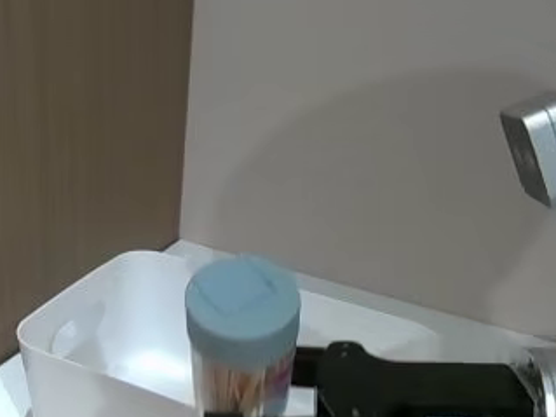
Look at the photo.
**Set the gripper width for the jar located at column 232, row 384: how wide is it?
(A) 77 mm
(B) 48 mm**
(B)

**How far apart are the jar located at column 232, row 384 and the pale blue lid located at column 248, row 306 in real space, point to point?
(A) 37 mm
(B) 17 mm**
(A)

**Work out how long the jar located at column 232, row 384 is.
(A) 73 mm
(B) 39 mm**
(A)

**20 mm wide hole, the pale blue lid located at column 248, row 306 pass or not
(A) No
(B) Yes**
(A)

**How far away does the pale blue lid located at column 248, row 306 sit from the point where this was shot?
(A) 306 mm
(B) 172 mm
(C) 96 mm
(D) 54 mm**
(A)

